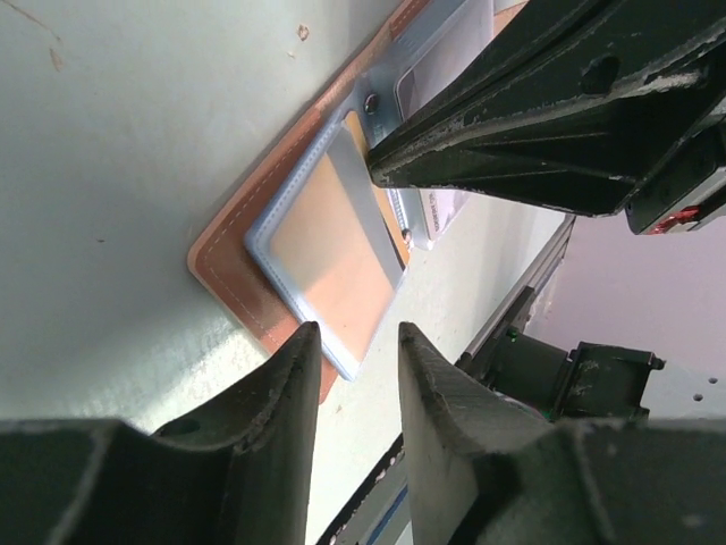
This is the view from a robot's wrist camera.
Of the two, the spot at column 530, row 196 and the spot at column 525, row 523, which one is farther back?
spot at column 530, row 196

Depth estimate for the spot at column 638, row 308, please. Report lengths in cm. Roughly is fine. Number only.
69

How far is the spot at column 525, row 523 located from the spot at column 530, row 196 in cm? Roughly is fine. Number only.
13

does the spot at column 614, row 401 exceed 20 centimetres in distance from the camera
Yes or no?
Yes

farther from camera: the spot at column 394, row 99 or the spot at column 680, row 199?
spot at column 394, row 99

Depth estimate for the spot at column 408, row 313, please. Report lengths in cm. Roughly is fine. Number only.
27

